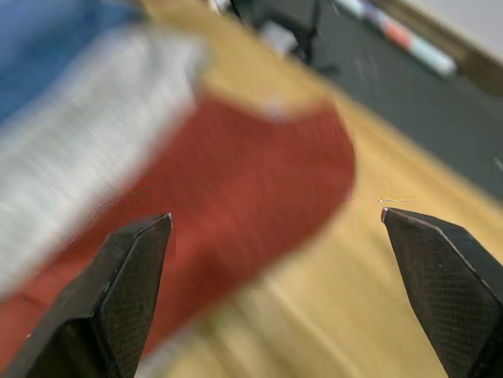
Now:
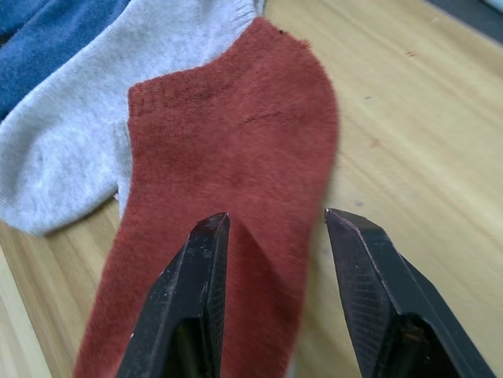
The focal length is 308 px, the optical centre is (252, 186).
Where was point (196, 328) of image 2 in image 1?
on the gripper
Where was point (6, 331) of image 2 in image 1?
out of view
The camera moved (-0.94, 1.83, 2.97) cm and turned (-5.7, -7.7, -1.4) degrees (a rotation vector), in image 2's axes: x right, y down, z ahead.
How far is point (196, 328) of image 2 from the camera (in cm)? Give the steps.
Same point in image 1: it moves with the camera, so can't triangulate
Depth ≈ 5.9 cm
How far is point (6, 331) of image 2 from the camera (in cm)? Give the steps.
Same point in image 1: out of view, so can't triangulate
Depth ≈ 14.5 cm
